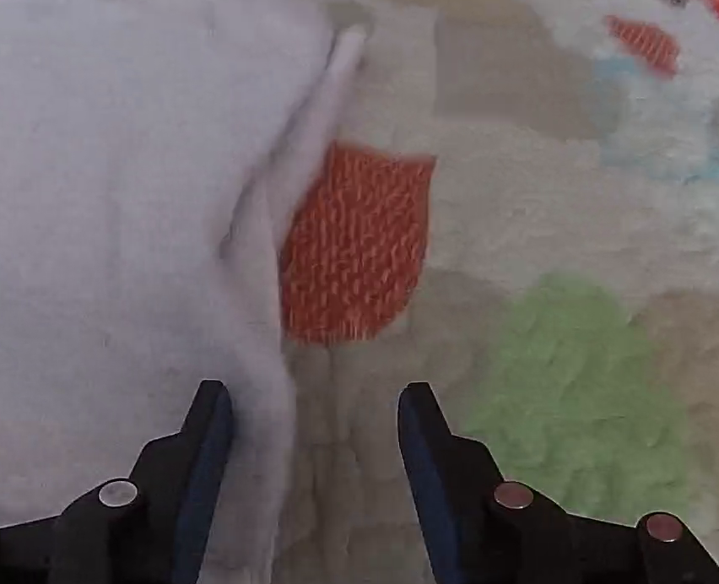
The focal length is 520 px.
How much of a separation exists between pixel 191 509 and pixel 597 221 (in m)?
0.185

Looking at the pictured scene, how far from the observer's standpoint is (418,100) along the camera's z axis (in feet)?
0.746

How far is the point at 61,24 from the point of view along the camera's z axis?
0.628 feet

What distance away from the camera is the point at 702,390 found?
0.519ft

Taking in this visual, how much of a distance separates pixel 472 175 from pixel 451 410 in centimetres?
10.0

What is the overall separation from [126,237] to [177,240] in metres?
0.016

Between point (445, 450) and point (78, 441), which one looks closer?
point (445, 450)

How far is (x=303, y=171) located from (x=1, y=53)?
16.1 centimetres

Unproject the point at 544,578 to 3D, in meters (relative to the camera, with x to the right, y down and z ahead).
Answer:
(0.026, 0.040, 0.061)

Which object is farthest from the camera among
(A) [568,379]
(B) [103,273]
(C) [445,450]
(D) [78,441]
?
(A) [568,379]

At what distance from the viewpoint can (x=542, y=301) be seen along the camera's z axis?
175 mm

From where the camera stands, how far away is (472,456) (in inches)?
3.56

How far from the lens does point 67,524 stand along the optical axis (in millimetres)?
64

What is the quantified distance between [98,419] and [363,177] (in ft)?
0.435

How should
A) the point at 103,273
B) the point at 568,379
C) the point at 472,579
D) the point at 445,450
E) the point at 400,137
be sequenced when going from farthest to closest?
the point at 400,137
the point at 568,379
the point at 103,273
the point at 445,450
the point at 472,579

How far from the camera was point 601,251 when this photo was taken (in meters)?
0.189

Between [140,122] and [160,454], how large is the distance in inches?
4.87

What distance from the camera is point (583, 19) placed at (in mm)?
274

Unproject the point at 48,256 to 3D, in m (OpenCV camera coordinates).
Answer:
(-0.093, -0.009, 0.135)

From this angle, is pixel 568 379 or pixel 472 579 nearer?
pixel 472 579

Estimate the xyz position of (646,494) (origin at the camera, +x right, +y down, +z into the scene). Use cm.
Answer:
(9.2, 6.5, 13.8)

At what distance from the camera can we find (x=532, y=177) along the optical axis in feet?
0.678

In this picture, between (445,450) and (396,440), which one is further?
(396,440)
